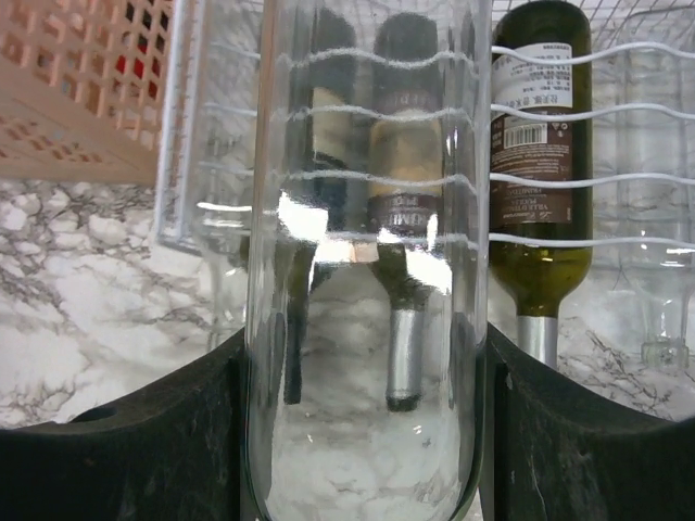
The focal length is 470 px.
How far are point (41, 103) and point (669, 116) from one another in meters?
0.46

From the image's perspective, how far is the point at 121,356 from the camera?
1.376 feet

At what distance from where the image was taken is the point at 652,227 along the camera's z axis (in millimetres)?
361

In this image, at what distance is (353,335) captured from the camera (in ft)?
0.35

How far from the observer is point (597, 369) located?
1.160 feet

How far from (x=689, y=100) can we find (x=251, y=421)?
441 millimetres

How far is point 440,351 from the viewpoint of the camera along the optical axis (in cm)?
10.7

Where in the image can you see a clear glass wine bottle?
(367, 271)

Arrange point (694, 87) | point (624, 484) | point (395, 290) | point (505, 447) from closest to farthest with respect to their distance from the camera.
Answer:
point (624, 484) < point (505, 447) < point (395, 290) < point (694, 87)

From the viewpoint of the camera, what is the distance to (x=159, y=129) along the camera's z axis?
405 mm

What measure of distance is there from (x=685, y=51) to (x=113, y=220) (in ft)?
1.71

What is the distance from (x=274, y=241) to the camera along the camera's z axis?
0.11m

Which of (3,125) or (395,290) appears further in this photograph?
(3,125)

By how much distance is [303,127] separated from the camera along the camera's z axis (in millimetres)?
111

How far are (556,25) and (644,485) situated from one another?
1.147 ft

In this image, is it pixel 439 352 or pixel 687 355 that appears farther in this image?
pixel 687 355

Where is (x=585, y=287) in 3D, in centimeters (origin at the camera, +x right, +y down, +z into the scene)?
(19.3, 2.2, 36.4)

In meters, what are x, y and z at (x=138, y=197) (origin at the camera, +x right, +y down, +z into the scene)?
(-0.185, -0.057, 0.439)
